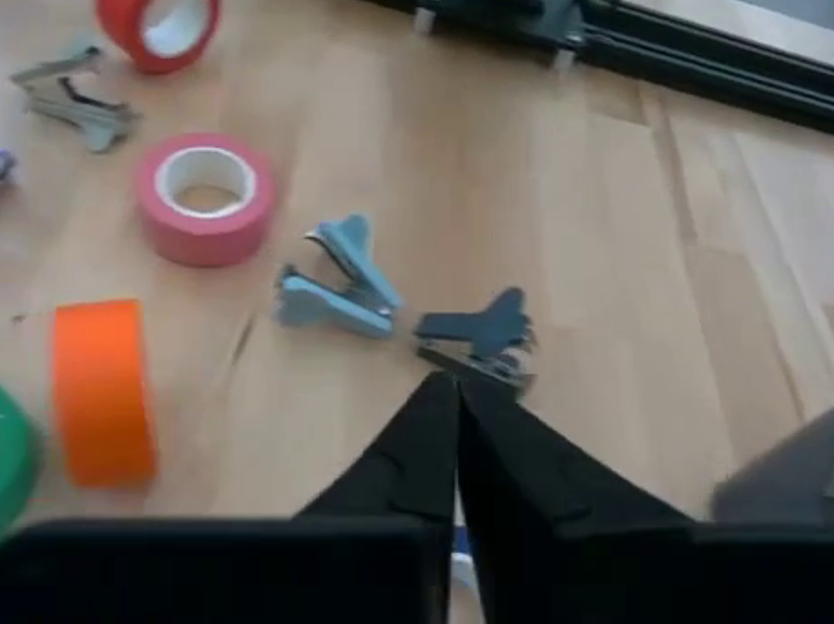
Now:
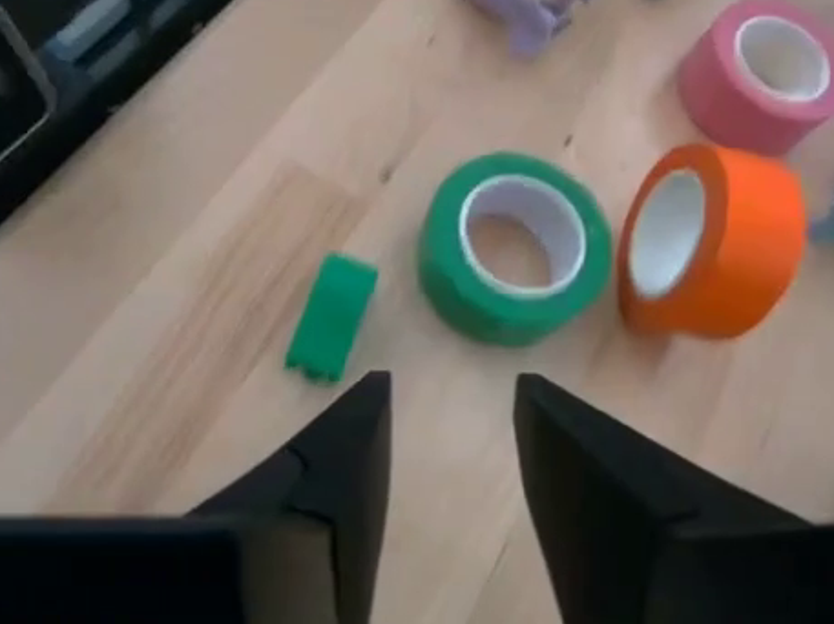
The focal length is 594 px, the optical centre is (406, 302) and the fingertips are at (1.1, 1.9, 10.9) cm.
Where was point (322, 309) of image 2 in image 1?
out of view
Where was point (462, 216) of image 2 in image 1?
out of view
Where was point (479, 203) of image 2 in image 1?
out of view
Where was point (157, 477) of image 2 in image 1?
out of view
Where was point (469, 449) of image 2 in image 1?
out of view
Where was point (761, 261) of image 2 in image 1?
[106, 411]
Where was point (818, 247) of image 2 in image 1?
[303, 329]
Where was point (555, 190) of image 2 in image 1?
out of view
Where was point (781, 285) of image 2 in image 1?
[148, 419]
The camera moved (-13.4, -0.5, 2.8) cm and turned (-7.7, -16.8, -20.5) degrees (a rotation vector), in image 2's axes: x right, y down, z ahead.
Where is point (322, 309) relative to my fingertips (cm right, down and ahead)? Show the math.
In image 1: out of view, so can't triangulate
Estimated depth: about 17.8 cm
Right of the camera = (x - centre x) * depth / focal length = (322 - 406) * 17.8 / 594 = -2.5 cm
Down from the camera = (y - centre y) * depth / focal length = (309 - 302) * 17.8 / 594 = 0.2 cm
Offset = (right, down, depth) - fingertips = (-2.5, 0.2, 17.8) - (1.1, 1.9, 10.9) = (-3.6, -1.7, 6.9) cm
Between the fingers? no
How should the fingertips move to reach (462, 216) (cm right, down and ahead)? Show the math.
In image 1: out of view, so can't triangulate
Estimated depth: about 18.8 cm
Right of the camera = (x - centre x) * depth / focal length = (462 - 406) * 18.8 / 594 = 1.8 cm
Down from the camera = (y - centre y) * depth / focal length = (216 - 302) * 18.8 / 594 = -2.7 cm
Offset = (right, down, depth) - fingertips = (1.8, -2.7, 18.8) - (1.1, 1.9, 10.9) = (0.7, -4.6, 7.9) cm
Between the fingers? no
